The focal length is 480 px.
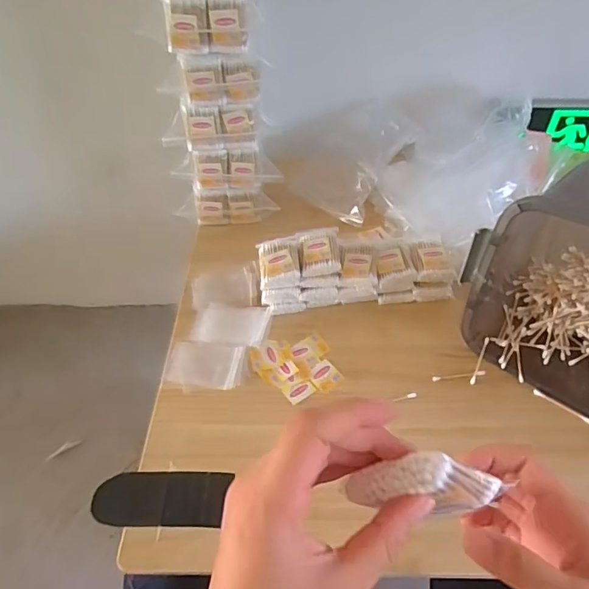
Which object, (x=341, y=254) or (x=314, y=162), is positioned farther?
(x=314, y=162)

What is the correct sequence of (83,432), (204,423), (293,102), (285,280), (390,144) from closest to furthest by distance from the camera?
(204,423) → (285,280) → (390,144) → (83,432) → (293,102)

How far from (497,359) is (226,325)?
38.1cm

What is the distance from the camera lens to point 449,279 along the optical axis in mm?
692

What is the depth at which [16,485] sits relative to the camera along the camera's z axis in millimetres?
1013

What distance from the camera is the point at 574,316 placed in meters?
0.65

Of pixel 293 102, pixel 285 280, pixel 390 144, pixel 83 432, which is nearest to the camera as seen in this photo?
pixel 285 280

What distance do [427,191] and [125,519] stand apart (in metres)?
0.62

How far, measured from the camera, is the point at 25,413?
1128 mm

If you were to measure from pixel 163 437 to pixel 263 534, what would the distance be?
0.44m

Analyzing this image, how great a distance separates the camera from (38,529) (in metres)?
0.99

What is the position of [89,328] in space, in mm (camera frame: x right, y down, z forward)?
(-545, 91, 1276)

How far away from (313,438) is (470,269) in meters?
0.48

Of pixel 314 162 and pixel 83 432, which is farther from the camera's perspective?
pixel 83 432

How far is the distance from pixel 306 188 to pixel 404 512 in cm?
71.8

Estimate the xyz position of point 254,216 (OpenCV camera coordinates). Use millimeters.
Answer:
(-71, -137, 851)

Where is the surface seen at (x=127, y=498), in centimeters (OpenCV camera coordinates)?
(-19.4, 23.7, 55.9)

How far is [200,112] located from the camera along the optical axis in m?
0.73

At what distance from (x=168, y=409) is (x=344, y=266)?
1.019 feet

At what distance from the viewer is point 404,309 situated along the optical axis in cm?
73.3

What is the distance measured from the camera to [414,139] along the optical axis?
0.84 m

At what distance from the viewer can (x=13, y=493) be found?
3.306 ft

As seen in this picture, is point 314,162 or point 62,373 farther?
point 62,373
